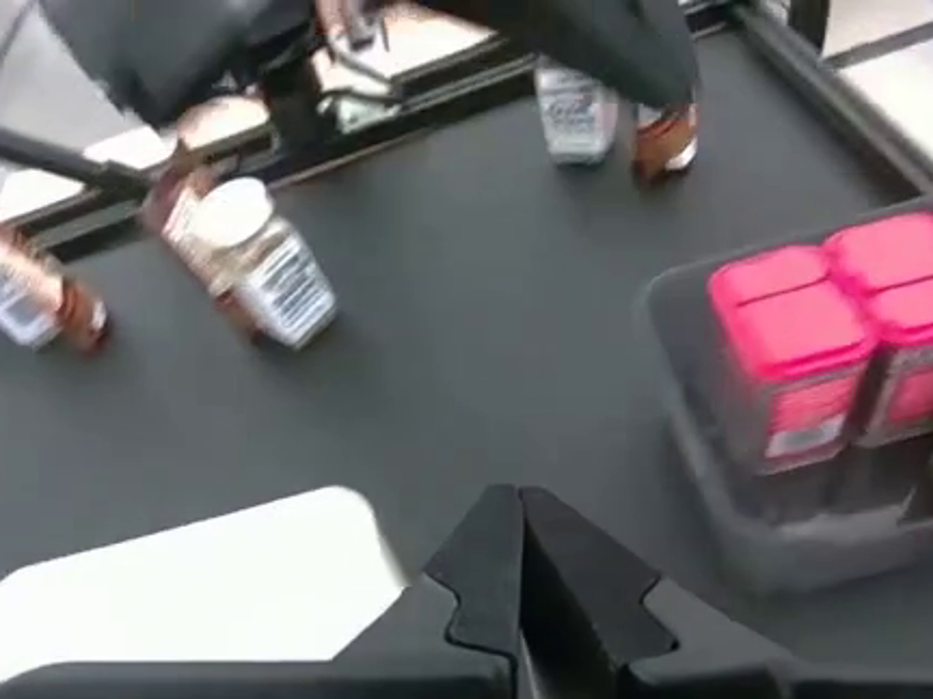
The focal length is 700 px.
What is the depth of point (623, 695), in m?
0.061
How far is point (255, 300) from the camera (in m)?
0.445
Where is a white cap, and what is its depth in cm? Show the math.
Position in the image: (230, 218)
Opposite edges: (205, 241), (262, 184)
Apparent size = sqrt((262 - 205)^2 + (241 - 184)^2) = 81 px
Actual size: about 4.8 cm
Distance = focal length * actual size / apparent size = 700 * 4.8 / 81 = 41.5 cm
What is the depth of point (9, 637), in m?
0.305
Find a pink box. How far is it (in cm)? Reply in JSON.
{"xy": [795, 365], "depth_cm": 27.6}
